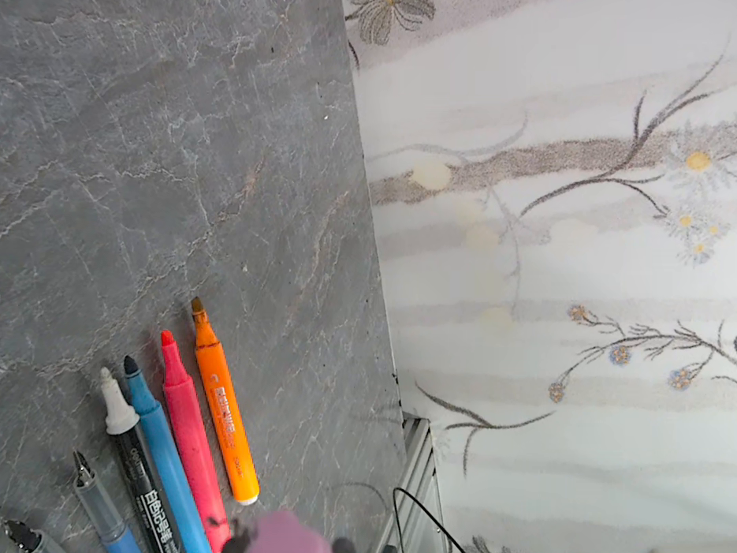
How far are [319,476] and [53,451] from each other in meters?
0.261

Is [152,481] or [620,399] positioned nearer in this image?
[152,481]

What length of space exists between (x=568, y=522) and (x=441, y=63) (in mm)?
569

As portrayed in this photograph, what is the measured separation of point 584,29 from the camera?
0.580 m

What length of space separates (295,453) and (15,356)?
9.62 inches

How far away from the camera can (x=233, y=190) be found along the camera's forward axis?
33.0cm

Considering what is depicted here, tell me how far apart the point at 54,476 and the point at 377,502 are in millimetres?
408

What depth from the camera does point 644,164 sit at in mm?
602

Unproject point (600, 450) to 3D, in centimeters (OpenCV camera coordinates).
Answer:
(27.4, 19.8, 70.7)

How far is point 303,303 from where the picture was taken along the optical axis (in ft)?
1.371

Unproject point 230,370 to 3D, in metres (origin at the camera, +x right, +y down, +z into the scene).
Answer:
(-0.086, 0.054, 0.318)

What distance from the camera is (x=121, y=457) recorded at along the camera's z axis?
22.0 cm

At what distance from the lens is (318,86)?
472 mm

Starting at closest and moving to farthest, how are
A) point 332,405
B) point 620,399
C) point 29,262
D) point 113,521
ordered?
point 29,262, point 113,521, point 332,405, point 620,399

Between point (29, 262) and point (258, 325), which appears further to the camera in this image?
point (258, 325)

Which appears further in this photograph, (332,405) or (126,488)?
(332,405)

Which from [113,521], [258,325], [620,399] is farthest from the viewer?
[620,399]

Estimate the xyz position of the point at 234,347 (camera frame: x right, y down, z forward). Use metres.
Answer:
(-0.085, 0.042, 0.324)

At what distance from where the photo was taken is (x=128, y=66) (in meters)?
0.246

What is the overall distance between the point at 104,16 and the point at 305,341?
0.849 ft

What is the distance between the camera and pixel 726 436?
0.661 metres

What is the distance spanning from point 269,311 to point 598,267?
42.8 cm

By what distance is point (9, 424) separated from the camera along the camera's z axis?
179 millimetres
